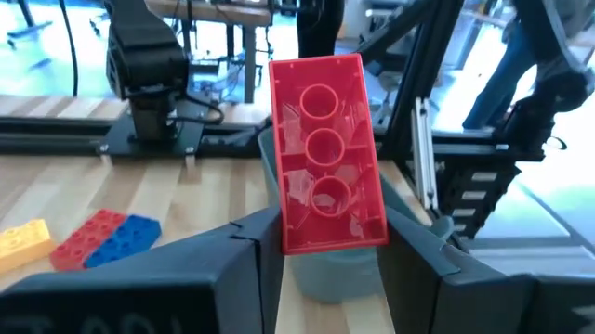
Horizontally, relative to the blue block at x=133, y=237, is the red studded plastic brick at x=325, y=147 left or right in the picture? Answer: right
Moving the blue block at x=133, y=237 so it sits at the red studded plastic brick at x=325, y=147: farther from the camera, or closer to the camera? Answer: closer
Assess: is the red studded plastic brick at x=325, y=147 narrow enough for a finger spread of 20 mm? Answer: no
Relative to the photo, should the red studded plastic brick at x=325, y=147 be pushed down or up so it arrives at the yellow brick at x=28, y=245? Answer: down
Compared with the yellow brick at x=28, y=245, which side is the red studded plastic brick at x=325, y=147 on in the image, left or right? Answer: right
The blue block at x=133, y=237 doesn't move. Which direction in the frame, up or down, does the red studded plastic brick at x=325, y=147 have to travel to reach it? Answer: down
